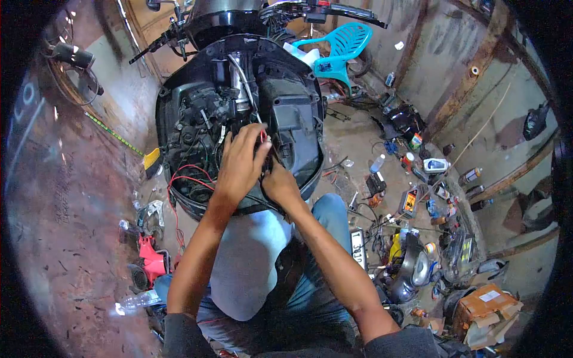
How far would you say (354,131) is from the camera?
1.34 metres

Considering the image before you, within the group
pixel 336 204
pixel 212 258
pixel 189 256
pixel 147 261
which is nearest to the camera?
pixel 189 256

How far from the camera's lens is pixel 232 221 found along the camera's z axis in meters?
0.44

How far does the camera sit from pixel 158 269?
30.29 inches

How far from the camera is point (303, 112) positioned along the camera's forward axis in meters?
0.41

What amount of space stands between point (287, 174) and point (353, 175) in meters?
0.88

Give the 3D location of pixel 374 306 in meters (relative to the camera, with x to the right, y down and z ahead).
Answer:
(0.153, 0.222, 0.236)

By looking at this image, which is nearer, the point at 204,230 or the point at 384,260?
the point at 204,230

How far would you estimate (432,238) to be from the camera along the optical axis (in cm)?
91.3

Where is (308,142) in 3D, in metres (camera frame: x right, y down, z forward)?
(0.052, -0.090, 0.438)

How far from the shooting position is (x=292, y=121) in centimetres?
39.9

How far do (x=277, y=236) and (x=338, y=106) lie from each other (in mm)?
1391

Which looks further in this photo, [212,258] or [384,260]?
[384,260]

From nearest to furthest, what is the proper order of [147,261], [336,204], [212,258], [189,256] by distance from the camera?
[189,256]
[212,258]
[336,204]
[147,261]

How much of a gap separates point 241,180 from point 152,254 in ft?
3.21

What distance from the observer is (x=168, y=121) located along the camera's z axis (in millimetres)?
331

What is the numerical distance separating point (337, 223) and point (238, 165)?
1.073 ft

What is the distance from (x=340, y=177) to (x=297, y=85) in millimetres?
849

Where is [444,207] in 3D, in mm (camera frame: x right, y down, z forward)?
(1082, 191, 901)

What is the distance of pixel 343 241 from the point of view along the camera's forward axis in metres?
0.49

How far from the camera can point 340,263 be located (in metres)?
0.30

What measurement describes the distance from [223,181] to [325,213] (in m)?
0.31

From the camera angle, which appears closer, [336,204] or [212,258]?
[212,258]
